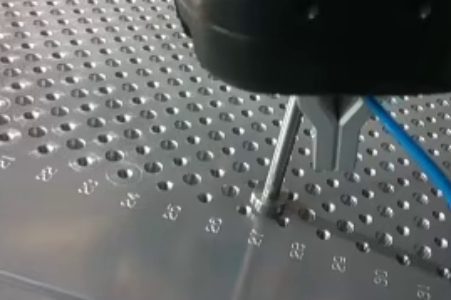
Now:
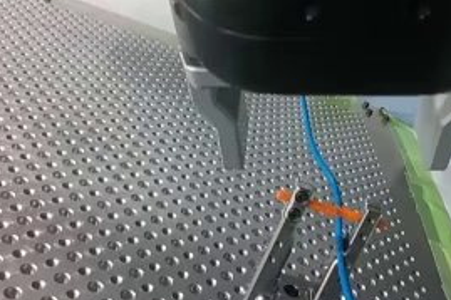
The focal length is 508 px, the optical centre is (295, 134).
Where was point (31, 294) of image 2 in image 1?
[129, 65]
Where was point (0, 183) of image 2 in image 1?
out of view
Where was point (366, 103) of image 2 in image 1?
out of view
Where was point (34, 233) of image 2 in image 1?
[134, 29]
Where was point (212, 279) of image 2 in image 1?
hidden
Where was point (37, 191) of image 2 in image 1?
[138, 1]
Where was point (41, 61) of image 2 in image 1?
out of view
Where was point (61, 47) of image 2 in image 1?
out of view
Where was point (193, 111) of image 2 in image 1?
out of view
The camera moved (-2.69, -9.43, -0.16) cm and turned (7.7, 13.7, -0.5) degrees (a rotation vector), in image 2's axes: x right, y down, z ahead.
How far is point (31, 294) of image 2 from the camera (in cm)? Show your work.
Match in image 1: (129, 65)
Lens distortion: small
Corrected for the turn = (129, 65) rotated by (-7.7, -13.7, 0.5) degrees = (-17, 128)
Disparity in y = 128 - 294 = -166 px
Pixels from centre = 128 - 134 = -6 px
Depth = (focal length * move down - pixels from centre * move ahead) / disparity = (508 * (-9.43) - (-6) * (-0.16)) / (-166) = (-4790.44 - 0.96) / (-166) = -4791.4 / (-166) = 28.9 cm
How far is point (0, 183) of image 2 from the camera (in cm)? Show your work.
Match in image 1: out of view, so can't triangulate
Depth by eye: about 36.5 cm
